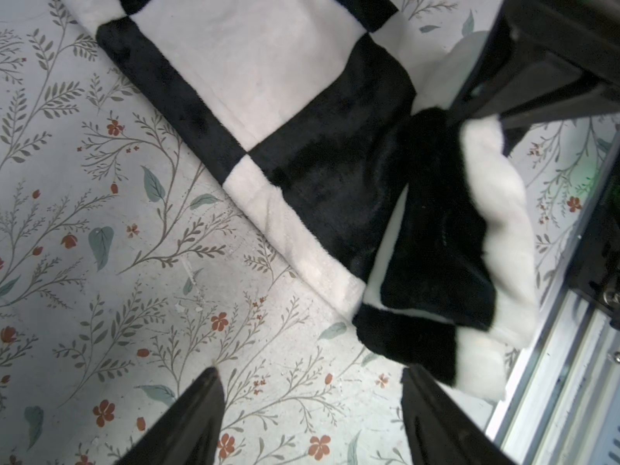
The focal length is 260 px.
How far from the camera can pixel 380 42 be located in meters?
0.247

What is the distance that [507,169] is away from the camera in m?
0.139

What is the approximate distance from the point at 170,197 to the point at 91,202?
0.063 metres

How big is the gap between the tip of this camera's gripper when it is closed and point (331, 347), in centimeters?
12.8

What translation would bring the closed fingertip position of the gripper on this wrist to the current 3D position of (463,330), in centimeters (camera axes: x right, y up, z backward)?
(8.9, -0.3, -5.5)

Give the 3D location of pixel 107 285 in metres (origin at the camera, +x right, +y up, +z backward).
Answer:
(-0.162, -0.040, -0.208)

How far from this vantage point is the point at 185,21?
22.5 cm

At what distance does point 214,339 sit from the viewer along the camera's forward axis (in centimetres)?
21.0

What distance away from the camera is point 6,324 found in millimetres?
199

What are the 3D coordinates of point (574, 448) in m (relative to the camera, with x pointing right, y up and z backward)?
(0.225, -0.172, -0.222)

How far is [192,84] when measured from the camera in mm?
218

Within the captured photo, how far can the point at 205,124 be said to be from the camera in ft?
0.699

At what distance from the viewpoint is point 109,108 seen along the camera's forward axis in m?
0.226

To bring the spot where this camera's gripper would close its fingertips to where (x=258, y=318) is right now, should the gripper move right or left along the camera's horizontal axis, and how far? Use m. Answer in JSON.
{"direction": "left", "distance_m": 0.042}

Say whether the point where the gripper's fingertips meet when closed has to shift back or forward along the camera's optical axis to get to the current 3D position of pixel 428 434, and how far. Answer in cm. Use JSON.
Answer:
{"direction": "back", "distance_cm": 1.7}

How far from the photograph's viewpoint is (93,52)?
23.1 centimetres

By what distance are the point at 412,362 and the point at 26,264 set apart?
0.981 feet

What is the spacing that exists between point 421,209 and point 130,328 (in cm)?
23.9

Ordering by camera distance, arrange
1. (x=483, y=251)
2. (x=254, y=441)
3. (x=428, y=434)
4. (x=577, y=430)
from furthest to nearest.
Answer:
(x=577, y=430)
(x=254, y=441)
(x=483, y=251)
(x=428, y=434)

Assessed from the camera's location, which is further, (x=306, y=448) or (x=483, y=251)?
(x=306, y=448)

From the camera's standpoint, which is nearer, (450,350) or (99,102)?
(450,350)

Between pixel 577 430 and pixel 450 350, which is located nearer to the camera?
pixel 450 350

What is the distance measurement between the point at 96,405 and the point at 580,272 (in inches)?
16.26

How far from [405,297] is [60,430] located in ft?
0.882

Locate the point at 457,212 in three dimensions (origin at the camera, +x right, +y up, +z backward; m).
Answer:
(0.090, 0.011, -0.159)

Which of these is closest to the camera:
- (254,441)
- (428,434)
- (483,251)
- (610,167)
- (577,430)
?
(428,434)

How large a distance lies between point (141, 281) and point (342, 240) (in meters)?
0.167
